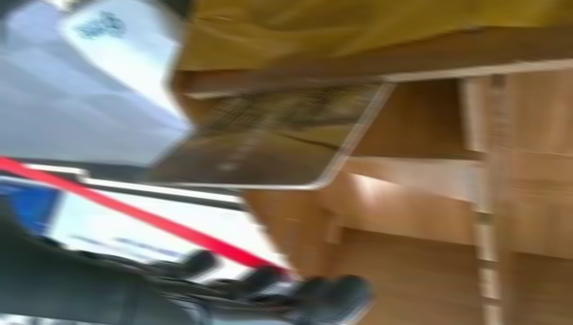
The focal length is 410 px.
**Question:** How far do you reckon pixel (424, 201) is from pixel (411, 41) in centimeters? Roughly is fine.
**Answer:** 12 cm

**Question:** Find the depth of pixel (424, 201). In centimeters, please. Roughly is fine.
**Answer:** 21 cm

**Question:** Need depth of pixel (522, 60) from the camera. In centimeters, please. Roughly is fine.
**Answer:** 9 cm

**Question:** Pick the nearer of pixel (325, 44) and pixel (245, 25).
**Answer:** Pixel (325, 44)

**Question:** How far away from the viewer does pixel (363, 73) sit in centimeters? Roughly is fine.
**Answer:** 11 cm

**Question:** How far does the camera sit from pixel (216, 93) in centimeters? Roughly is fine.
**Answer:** 14 cm

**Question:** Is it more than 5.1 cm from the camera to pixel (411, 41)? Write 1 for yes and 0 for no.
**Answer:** 1

